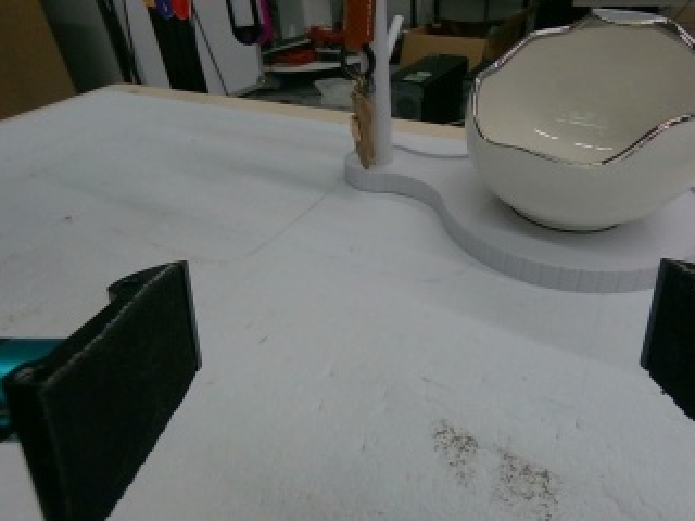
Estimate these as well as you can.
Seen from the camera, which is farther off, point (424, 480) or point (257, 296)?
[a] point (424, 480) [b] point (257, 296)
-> b
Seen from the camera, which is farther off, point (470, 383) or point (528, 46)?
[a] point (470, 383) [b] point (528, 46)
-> b
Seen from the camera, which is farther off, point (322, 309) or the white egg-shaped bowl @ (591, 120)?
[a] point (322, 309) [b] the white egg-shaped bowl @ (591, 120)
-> b
